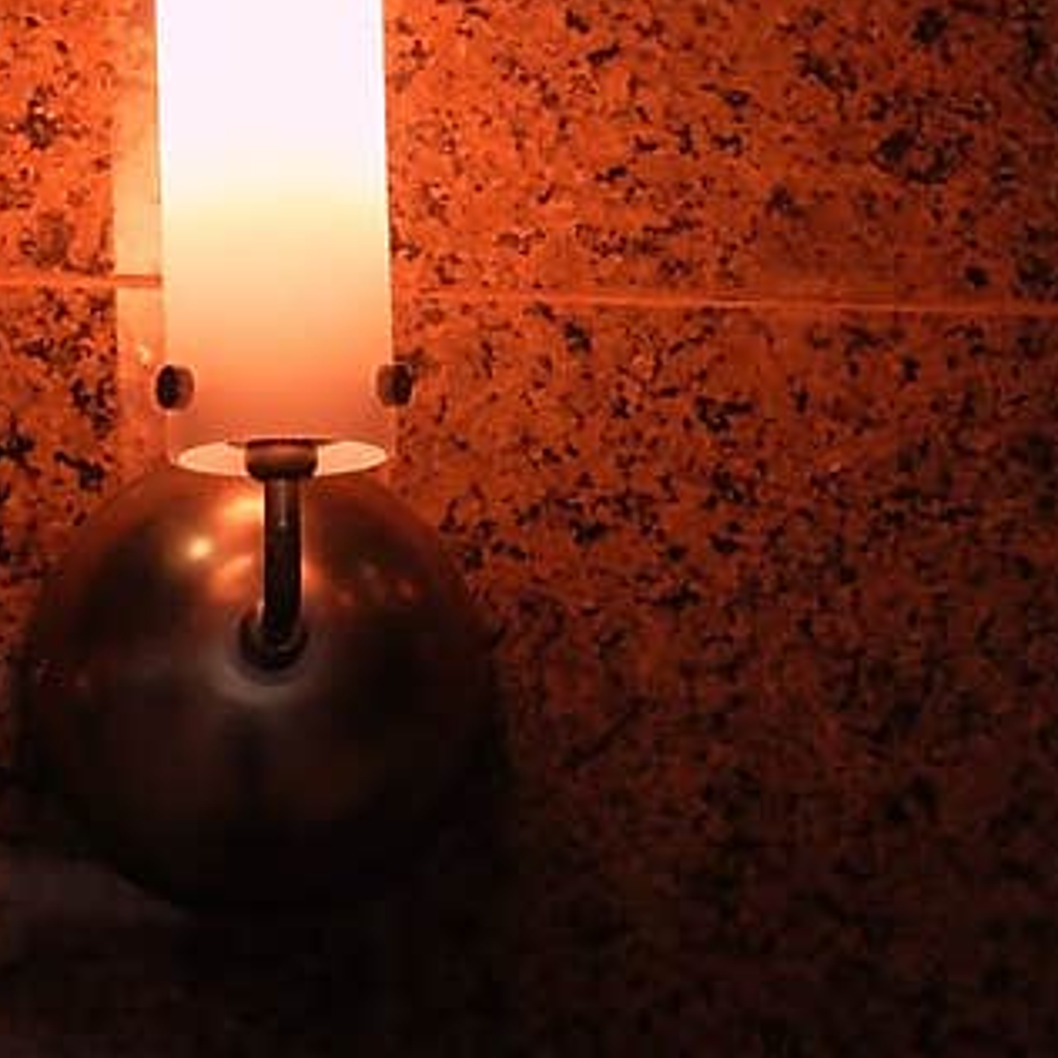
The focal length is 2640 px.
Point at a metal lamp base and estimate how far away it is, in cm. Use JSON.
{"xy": [249, 708], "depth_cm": 69.8}
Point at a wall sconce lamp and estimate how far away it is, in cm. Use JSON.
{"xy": [272, 289], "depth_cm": 64.8}
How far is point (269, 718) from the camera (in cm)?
69.7
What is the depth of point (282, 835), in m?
0.697
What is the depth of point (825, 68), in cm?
78.2
